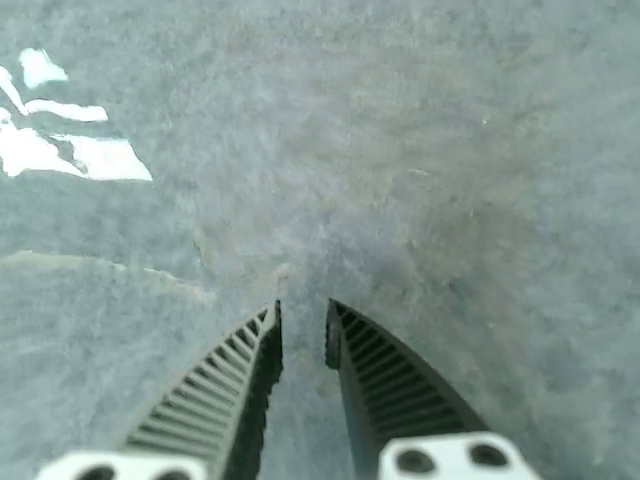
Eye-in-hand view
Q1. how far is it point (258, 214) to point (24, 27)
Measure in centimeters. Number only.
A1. 13.2

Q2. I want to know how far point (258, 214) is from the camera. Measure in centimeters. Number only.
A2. 16.2

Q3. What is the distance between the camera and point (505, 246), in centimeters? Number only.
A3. 15.7

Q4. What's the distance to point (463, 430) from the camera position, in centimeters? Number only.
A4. 8.3

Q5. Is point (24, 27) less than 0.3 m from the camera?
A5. Yes.

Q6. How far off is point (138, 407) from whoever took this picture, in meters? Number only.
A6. 0.145

